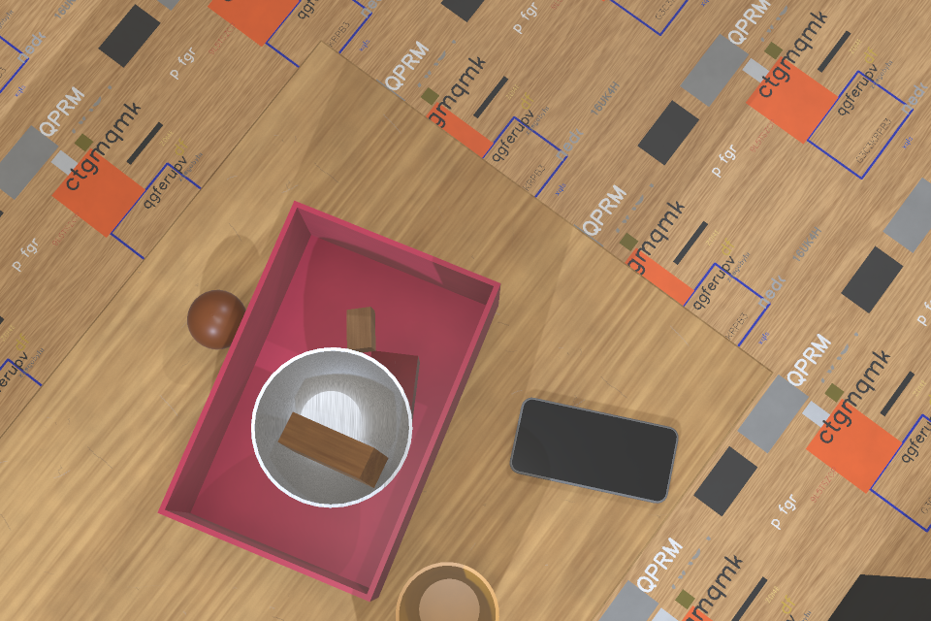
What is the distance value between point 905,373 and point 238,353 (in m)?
1.263

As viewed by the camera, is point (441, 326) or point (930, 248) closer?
point (441, 326)

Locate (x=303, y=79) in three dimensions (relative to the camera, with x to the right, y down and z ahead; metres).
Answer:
(-0.162, -0.230, 1.460)

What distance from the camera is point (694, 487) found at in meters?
2.202

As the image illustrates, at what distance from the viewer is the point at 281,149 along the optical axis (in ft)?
4.752

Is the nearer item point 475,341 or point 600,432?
point 475,341

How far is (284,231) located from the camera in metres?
1.313

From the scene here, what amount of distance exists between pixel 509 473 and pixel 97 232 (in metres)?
1.101

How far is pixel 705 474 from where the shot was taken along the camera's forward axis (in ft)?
7.236

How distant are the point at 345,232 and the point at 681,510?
1.029 m

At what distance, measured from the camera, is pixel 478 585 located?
1.314 meters

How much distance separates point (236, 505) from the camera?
1.390m

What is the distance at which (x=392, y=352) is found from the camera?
141.2 cm

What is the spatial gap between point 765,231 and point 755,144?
0.457ft

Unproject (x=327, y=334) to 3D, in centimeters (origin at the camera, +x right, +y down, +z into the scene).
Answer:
(-13.3, 2.3, 141.6)

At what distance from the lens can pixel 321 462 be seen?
1292 millimetres

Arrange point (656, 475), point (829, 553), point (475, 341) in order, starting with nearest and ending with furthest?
point (475, 341), point (656, 475), point (829, 553)
